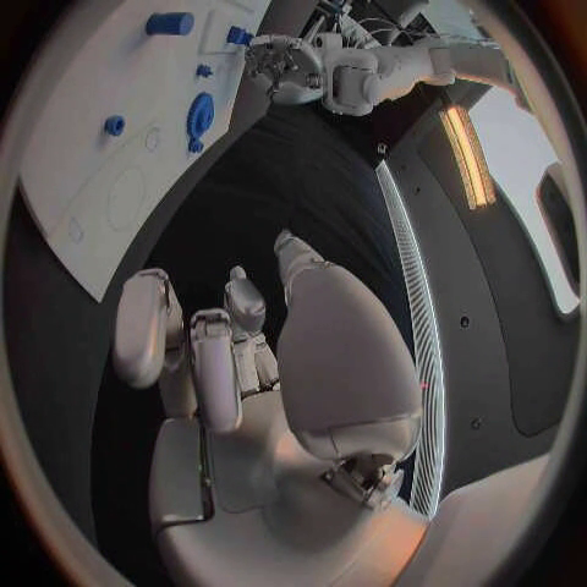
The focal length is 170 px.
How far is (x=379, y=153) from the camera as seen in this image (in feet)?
7.902

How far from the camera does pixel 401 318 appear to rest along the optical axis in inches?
58.29

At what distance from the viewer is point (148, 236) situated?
8.57 inches

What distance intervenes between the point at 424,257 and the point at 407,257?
10.36 inches

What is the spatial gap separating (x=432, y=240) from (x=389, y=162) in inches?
67.04

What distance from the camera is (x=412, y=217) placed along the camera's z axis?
1.782m

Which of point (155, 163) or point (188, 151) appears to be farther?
point (188, 151)

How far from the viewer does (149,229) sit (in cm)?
21.3

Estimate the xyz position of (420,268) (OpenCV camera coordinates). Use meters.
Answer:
(1.557, -0.237, 1.585)

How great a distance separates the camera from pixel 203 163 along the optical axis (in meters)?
0.310

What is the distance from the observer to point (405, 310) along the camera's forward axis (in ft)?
5.175

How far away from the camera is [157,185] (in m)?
0.174

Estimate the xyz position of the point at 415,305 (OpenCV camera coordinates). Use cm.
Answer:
(144.0, 10.8, 155.6)

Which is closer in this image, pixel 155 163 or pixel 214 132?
pixel 155 163

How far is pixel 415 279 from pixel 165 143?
223.0 cm

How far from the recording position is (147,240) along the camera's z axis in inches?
8.54

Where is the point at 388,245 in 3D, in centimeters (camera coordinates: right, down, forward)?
(122.8, -47.7, 179.1)

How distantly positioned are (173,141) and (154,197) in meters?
0.071

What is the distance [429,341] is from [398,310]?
1.469 ft

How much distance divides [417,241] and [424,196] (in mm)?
543
